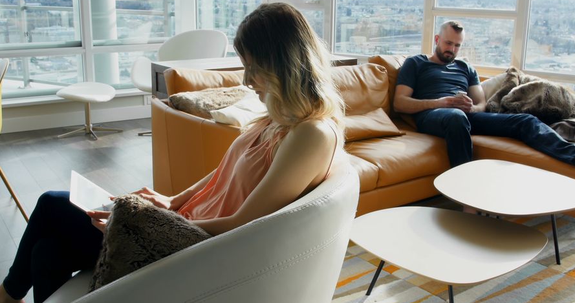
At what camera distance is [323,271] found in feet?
4.28

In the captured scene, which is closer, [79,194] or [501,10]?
[79,194]

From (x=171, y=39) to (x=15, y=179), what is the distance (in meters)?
2.04

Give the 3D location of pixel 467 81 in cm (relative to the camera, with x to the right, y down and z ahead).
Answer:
(121, -47, 395)

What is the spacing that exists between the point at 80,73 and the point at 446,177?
13.6ft

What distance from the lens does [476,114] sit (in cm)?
368

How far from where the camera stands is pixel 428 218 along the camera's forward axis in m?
2.35

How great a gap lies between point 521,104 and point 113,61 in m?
3.93

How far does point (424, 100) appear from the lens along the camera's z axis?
367cm

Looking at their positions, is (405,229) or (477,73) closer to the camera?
(405,229)

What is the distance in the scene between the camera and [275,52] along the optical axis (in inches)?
56.5

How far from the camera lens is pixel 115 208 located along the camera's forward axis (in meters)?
1.27

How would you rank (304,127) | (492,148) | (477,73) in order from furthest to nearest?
(477,73) → (492,148) → (304,127)

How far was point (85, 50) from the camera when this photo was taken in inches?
223

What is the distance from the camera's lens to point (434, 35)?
16.2 ft

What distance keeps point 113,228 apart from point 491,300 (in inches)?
68.5

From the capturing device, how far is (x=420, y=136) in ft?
11.5

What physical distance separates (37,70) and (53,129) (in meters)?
0.59

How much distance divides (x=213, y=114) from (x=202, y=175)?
325 mm

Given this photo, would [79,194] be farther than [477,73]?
No

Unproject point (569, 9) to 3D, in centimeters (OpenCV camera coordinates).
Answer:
(199, -100, 414)

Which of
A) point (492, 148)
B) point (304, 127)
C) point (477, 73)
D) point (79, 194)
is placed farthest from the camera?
point (477, 73)

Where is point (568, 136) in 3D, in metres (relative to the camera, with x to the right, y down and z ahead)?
(1.63, -0.09, 3.41)
